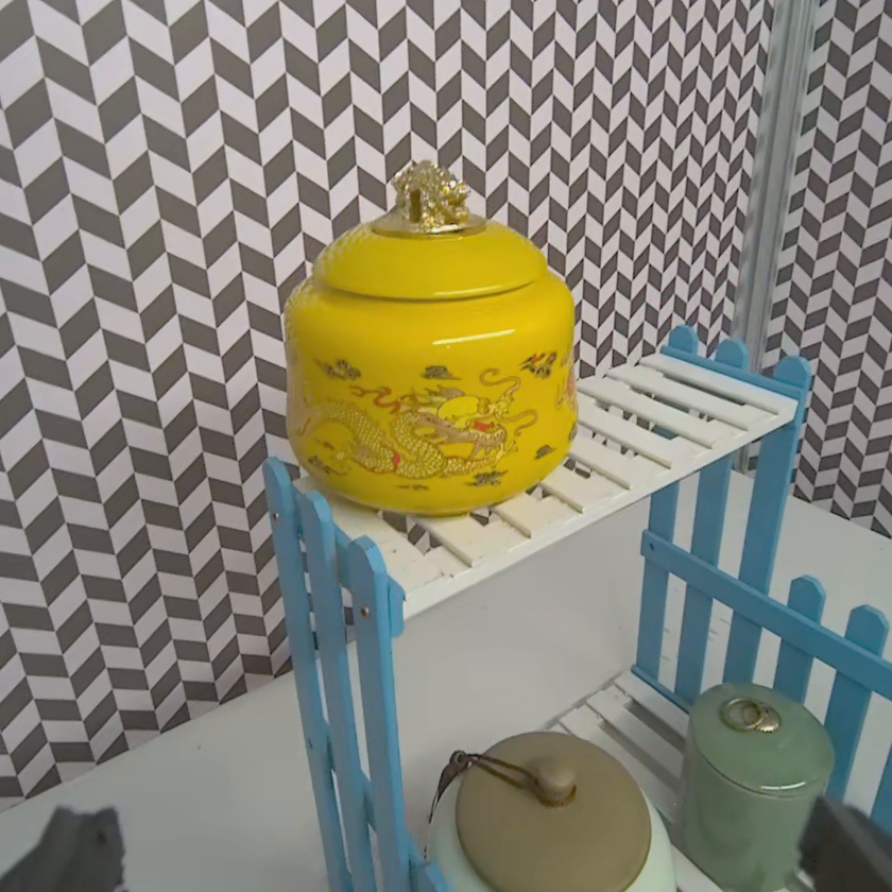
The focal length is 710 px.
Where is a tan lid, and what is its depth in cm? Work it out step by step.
Pixel: (560, 859)
Edges: (489, 885), (617, 761)
Size in pixels = sqrt((617 - 489)^2 + (885 - 761)^2) = 178 px
True size ≈ 9.4 cm
Depth = focal length * true size / size in pixels = 710 * 9.4 / 178 = 37.5 cm
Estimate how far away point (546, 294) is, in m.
0.295
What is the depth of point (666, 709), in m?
0.561
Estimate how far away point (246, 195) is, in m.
0.512
